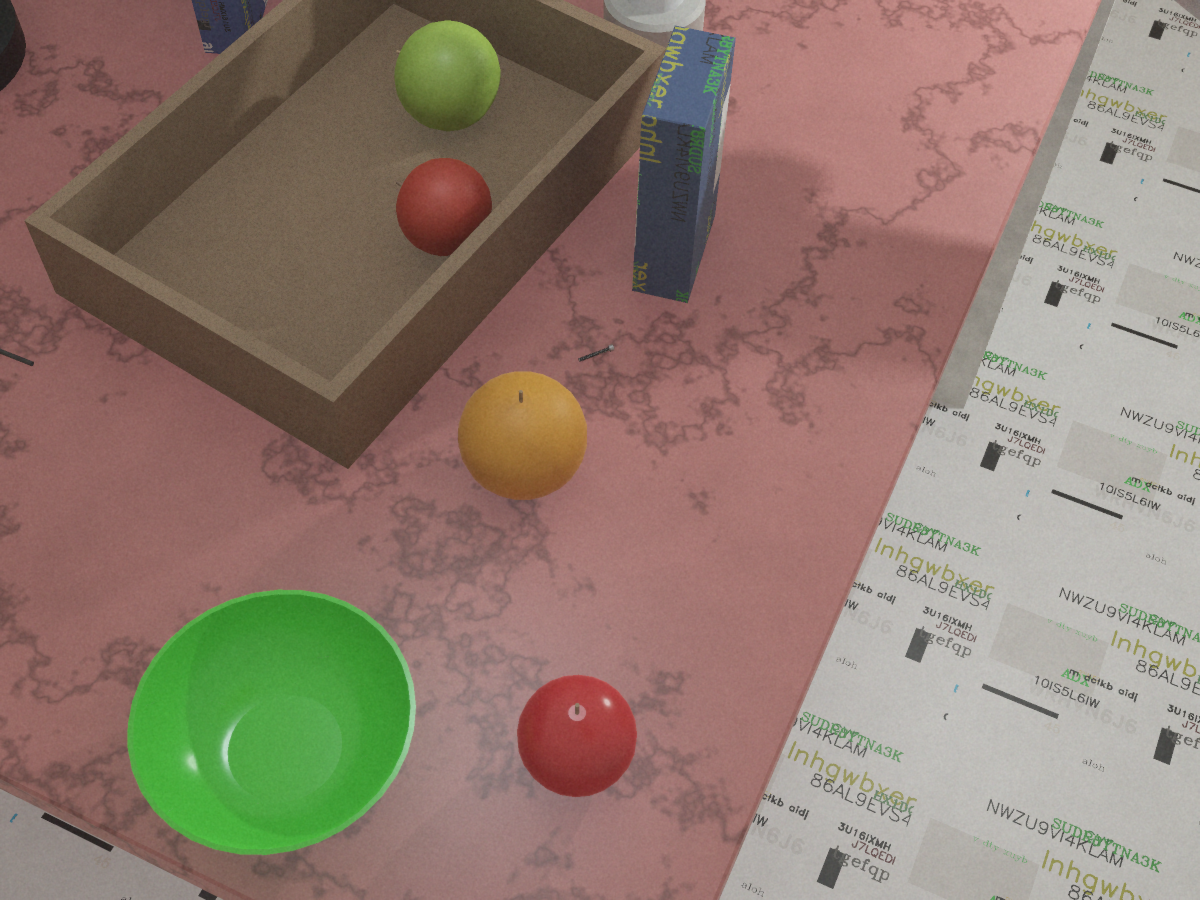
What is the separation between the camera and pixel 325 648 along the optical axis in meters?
0.909

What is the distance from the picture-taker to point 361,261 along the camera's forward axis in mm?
1096

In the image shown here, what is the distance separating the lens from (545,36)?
1.167 meters

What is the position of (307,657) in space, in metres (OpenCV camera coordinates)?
(-0.173, 0.123, 0.912)

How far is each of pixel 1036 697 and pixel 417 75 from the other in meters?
0.936

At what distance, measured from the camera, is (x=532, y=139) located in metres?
1.165

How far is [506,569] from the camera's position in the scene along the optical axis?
0.963 m

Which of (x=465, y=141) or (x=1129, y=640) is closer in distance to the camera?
(x=465, y=141)

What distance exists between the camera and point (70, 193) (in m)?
1.030

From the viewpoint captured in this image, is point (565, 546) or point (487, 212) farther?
point (487, 212)

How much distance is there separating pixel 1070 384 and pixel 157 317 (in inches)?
46.85

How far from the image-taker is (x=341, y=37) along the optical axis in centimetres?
120.6

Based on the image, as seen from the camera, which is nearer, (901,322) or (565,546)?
(565,546)

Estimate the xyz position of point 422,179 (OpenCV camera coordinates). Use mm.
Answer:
(-121, -184, 1052)

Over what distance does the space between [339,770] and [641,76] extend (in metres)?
0.532

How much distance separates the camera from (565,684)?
2.817ft

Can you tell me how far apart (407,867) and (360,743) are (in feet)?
0.254
